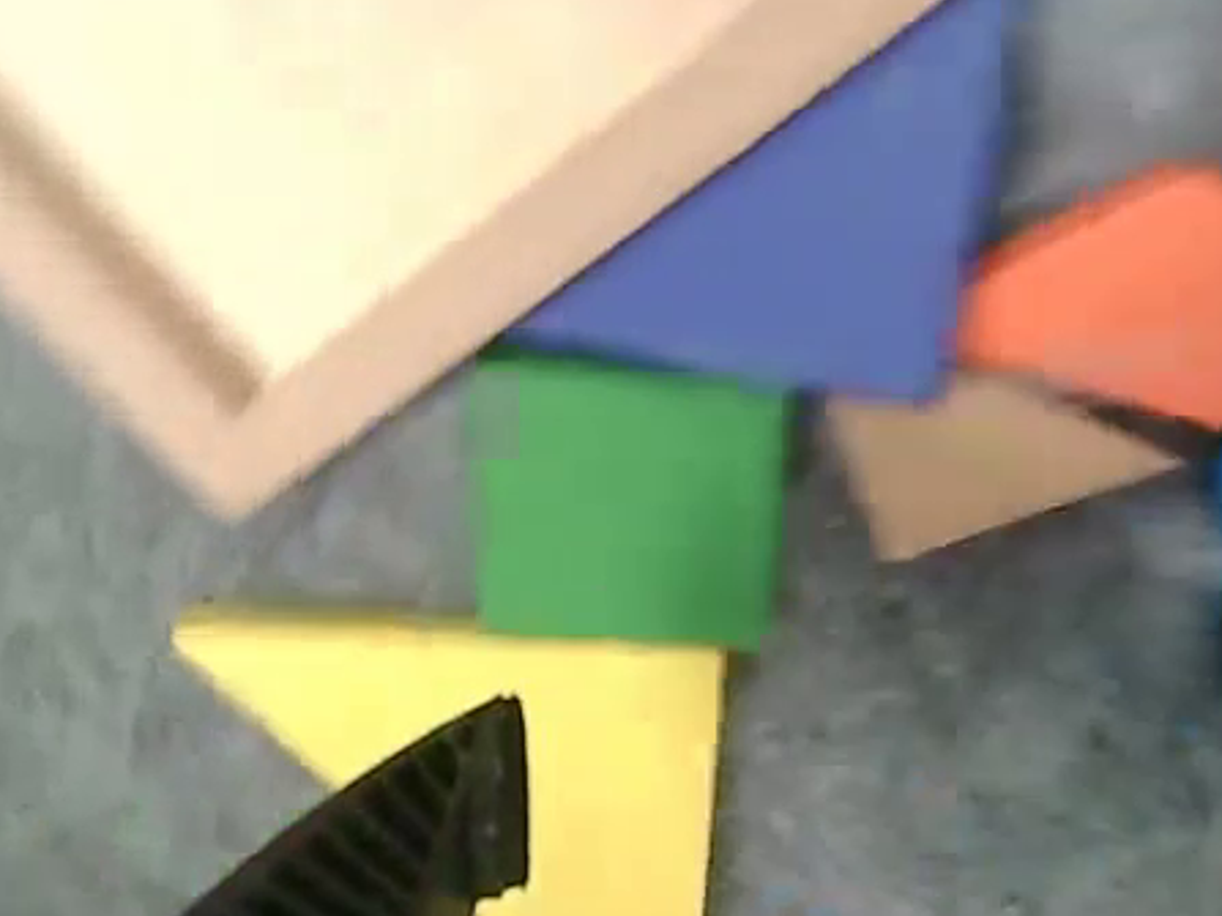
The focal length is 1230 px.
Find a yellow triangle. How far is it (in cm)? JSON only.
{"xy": [621, 807], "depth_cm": 16.8}
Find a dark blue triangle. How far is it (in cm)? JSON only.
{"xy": [826, 231], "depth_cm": 13.2}
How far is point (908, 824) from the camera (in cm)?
17.9
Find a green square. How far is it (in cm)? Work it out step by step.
Position in the image: (632, 501)
Edge pixels: (478, 487), (779, 522)
Apparent size = √((779 − 478)² + (522 − 487)²) = 303 px
True size ≈ 3.7 cm
Distance = focal length × true size ÷ apparent size = 1230 × 3.7 ÷ 303 = 15.0 cm
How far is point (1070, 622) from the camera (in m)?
0.165
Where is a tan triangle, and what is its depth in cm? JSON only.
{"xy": [977, 463], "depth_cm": 14.7}
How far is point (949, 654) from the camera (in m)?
0.167
